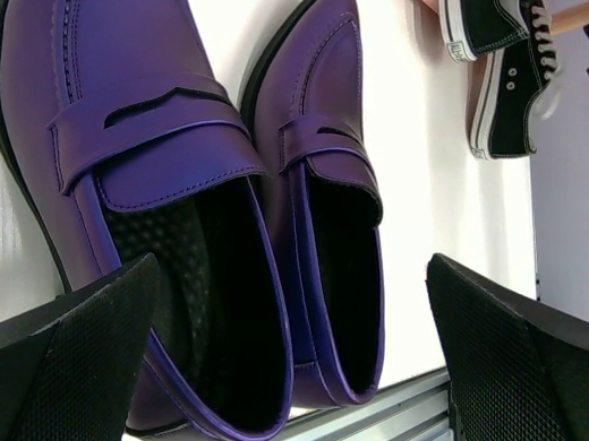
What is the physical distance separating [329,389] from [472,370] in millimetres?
122

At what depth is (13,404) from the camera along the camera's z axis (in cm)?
7.5

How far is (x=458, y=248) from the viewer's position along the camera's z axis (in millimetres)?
530

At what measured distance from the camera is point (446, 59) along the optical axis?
539 mm

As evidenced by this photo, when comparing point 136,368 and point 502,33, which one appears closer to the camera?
point 136,368

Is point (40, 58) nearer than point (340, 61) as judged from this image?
Yes

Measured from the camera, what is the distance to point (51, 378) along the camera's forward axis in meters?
0.087

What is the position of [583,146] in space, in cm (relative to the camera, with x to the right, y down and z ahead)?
(50.5, -12.9, 75.7)

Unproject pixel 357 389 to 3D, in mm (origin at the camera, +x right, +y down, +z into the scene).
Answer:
(33, 89, 234)

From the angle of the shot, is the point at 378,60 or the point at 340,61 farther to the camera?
the point at 378,60

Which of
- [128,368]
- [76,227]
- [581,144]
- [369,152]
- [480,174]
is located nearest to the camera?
[128,368]

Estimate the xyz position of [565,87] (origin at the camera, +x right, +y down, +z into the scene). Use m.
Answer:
(0.486, -0.238, 0.777)

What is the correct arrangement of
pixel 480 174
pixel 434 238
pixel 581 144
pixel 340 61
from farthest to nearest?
pixel 581 144 → pixel 480 174 → pixel 434 238 → pixel 340 61

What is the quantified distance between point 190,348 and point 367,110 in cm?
28.3

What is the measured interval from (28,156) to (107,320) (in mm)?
123

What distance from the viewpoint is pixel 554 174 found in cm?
79.0

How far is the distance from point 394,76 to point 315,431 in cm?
34.5

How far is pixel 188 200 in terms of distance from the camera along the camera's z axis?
9.76 inches

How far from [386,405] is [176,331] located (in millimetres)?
266

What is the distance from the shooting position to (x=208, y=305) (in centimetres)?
24.5

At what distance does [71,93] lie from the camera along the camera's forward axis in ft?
0.623

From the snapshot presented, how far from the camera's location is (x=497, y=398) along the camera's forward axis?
10.1 cm
